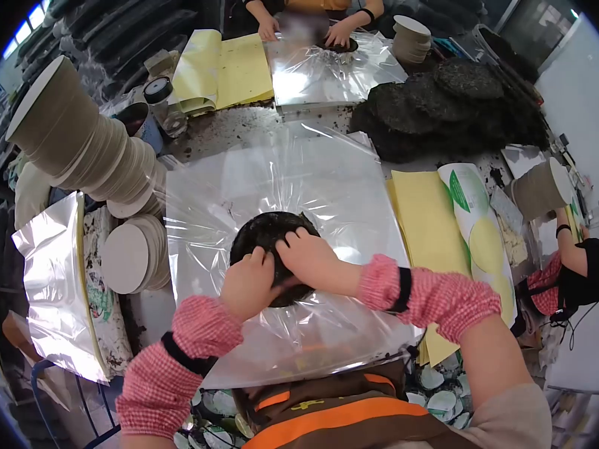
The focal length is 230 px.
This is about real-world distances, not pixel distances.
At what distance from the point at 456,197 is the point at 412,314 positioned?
1.290ft

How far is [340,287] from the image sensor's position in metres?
0.339

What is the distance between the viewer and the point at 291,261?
374 mm

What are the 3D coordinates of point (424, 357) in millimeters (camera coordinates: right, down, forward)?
(307, 325, 437)

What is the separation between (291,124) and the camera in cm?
58.4

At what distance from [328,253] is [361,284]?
77 mm

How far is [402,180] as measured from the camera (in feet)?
1.610

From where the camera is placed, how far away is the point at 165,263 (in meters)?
0.435

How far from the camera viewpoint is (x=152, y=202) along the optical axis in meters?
0.451

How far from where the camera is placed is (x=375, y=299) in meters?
0.300

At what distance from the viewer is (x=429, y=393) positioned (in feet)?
2.550

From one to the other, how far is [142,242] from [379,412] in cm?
49.0

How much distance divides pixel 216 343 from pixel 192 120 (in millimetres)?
605

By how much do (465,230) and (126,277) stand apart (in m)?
0.792

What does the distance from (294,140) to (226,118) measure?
22.0 cm

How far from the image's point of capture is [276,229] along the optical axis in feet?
1.562

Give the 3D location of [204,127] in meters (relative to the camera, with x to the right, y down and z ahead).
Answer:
(-0.272, -0.280, 0.578)

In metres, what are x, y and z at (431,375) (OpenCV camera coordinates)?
(0.643, 0.732, 0.809)
